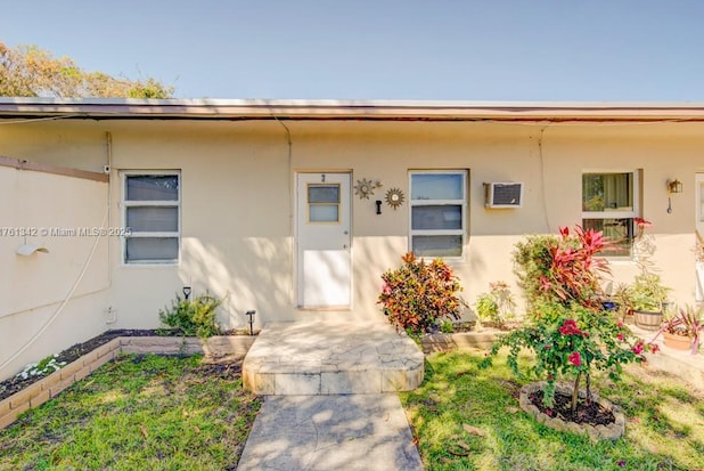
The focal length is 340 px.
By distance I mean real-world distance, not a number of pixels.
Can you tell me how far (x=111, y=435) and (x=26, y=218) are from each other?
2.40m

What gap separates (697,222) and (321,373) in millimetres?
6143

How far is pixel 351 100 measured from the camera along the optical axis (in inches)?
158

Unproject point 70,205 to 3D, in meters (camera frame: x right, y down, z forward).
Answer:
(-3.39, -0.36, 4.03)

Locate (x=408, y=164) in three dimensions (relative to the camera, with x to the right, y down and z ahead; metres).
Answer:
(0.82, -1.03, 4.94)

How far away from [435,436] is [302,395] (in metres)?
1.32

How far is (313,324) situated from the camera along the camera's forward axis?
4.76m

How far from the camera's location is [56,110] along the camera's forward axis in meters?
3.84

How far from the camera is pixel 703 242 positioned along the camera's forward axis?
530 centimetres

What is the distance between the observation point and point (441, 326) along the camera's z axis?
470cm

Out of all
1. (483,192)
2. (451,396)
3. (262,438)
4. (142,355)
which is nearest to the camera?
(262,438)

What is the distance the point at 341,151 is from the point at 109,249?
139 inches

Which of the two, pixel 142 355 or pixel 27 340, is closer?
pixel 27 340

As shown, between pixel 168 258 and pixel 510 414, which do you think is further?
pixel 168 258

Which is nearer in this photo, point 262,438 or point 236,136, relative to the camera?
point 262,438

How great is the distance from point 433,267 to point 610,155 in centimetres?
331

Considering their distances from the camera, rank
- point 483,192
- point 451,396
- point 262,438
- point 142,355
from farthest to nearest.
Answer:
point 483,192, point 142,355, point 451,396, point 262,438

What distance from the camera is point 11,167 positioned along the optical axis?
10.8 ft

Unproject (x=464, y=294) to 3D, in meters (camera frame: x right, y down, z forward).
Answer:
(1.65, 0.87, 5.02)

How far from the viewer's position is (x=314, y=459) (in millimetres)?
2393

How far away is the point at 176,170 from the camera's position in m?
4.84

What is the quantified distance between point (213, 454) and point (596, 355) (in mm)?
2873

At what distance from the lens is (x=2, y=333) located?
10.5 feet
